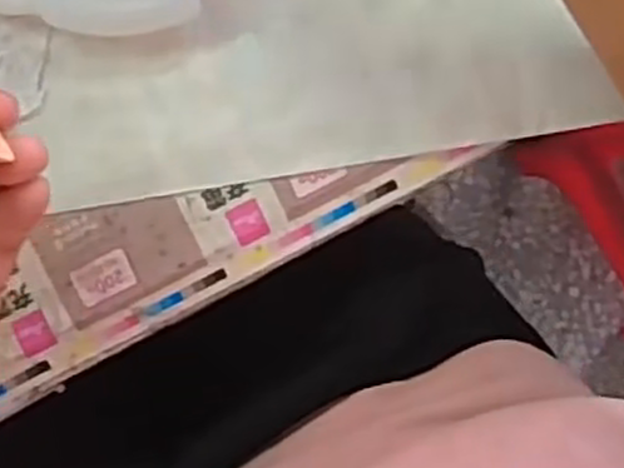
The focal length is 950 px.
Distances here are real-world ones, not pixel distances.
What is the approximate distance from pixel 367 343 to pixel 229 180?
11.1 centimetres

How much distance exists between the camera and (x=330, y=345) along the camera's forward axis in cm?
44.7

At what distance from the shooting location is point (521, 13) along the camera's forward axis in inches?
15.42

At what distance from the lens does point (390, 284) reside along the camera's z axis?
447 millimetres

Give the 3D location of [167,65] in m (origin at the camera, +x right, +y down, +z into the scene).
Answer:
(-0.058, -0.068, 0.381)

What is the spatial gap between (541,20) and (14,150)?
8.74 inches

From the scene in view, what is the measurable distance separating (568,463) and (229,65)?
7.84 inches

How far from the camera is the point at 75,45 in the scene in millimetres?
378

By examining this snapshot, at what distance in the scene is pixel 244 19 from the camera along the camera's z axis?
38.6 centimetres

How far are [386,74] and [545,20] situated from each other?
69 millimetres

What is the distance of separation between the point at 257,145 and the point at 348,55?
0.174 ft

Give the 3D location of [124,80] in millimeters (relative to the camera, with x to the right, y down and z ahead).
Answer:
(-75, -62, 380)

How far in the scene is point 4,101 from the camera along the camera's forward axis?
0.949ft

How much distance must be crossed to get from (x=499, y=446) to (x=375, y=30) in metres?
0.17

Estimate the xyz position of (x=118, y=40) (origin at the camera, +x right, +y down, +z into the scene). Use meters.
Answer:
(-0.078, -0.078, 0.379)

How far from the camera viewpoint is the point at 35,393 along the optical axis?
392 mm

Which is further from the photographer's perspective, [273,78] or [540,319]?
[540,319]

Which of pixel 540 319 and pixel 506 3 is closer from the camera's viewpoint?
pixel 506 3

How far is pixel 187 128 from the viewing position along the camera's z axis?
1.261 ft

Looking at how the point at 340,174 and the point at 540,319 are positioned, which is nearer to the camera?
the point at 340,174

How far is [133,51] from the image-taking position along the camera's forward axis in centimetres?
37.9
